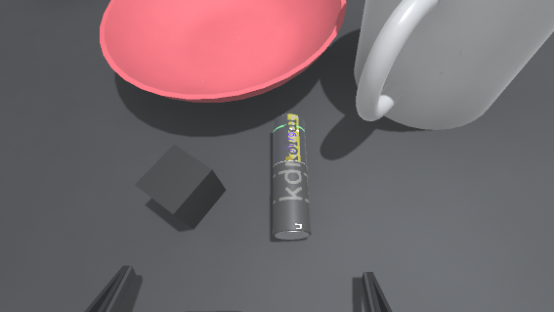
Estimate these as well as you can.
Within 0.03 meters, is the end effector aimed at the bowl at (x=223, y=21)?
Answer: no
The gripper must shift which way to line up with the cube, left or right?
Answer: left
If the jaws kept going straight ahead, would they pass within 0.013 meters of the battery?
Answer: no
How far past the fingertips, in the pointing direction, is the battery?
Answer: 0.036 meters
Determine whether the mug is within 0.26 meters of the end-effector fingertips.
Answer: yes
Tell me how much farther the gripper must advance to line up with the surface at (x=426, y=59).
Answer: 0.060 meters
distance from fingertips to the surface at (x=373, y=210)?
Answer: 0.070 meters
